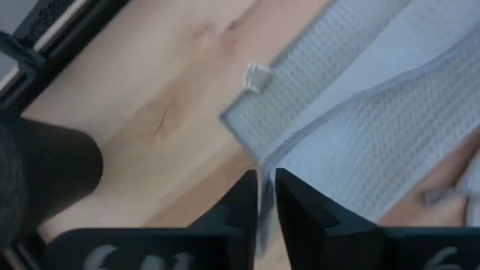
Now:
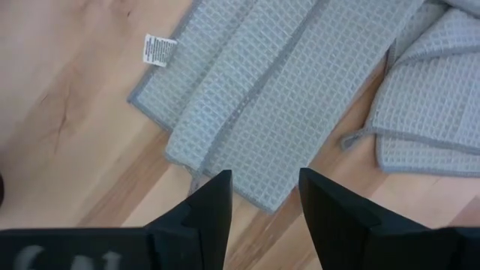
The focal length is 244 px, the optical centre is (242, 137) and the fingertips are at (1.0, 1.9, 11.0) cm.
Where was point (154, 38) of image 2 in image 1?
[255, 65]
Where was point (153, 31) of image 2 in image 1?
[254, 59]
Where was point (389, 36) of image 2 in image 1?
out of view
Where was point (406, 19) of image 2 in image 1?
out of view
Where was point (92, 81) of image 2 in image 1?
[192, 95]
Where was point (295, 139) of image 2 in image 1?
[374, 185]
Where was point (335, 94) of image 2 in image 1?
[427, 147]
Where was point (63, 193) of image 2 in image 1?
[146, 187]
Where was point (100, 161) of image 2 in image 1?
[183, 166]
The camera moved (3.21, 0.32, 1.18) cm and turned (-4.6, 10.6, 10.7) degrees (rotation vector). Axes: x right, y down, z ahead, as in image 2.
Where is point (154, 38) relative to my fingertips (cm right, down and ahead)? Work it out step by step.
In image 1: (255, 65)
Lens distortion: small
Corrected for the turn = (255, 65) rotated by (4.6, -10.6, -10.7) degrees = (194, 45)
Shift in x = 194 - 154 = 40 px
Pixels from centre = 194 - 242 = -48 px
Depth = (focal length · move right - pixels from centre · move ahead) / shift = (244 · 3.21 - (-48) · 1.18) / 40 = (783.24 - (-56.64)) / 40 = 839.88 / 40 = 21.0 cm
Right of the camera = (x - centre x) · depth / focal length = (154 - 242) · 21.0 / 244 = -7.6 cm
Down from the camera = (y - centre y) · depth / focal length = (38 - 137) · 21.0 / 244 = -8.5 cm
Offset = (right, down, depth) - fingertips = (-7.6, -8.5, 21.0) - (1.0, 1.9, 11.0) = (-8.6, -10.4, 10.0) cm
Between the fingers? no
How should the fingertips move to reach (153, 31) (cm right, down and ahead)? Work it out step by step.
In image 1: (254, 59)
Lens distortion: small
Corrected for the turn = (254, 59) rotated by (4.6, -10.6, -10.7) degrees = (191, 39)
Shift in x = 191 - 153 = 38 px
Pixels from centre = 191 - 242 = -51 px
Depth = (focal length · move right - pixels from centre · move ahead) / shift = (244 · 3.21 - (-51) · 1.18) / 38 = (783.24 - (-60.18)) / 38 = 843.42 / 38 = 22.2 cm
Right of the camera ≈ -8.2 cm
Down from the camera ≈ -9.8 cm
Offset = (right, down, depth) - fingertips = (-8.2, -9.8, 22.2) - (1.0, 1.9, 11.0) = (-9.2, -11.7, 11.2) cm
Between the fingers? no
